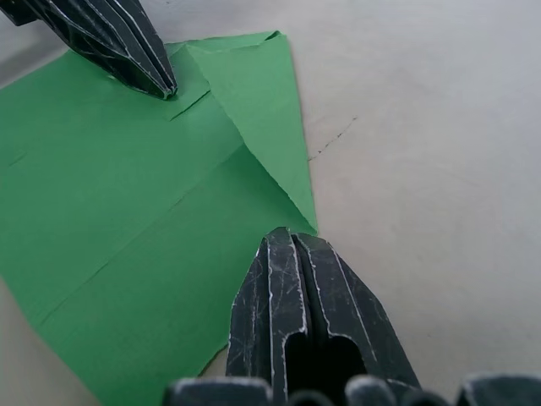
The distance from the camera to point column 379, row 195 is 4.4 in.
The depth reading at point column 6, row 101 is 5.6 in.
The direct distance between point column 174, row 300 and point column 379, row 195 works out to 2.9 in.
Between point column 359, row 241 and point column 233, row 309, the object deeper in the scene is point column 359, row 241.
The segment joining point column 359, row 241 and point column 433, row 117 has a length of 2.4 in.
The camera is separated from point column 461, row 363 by 3.3 in.
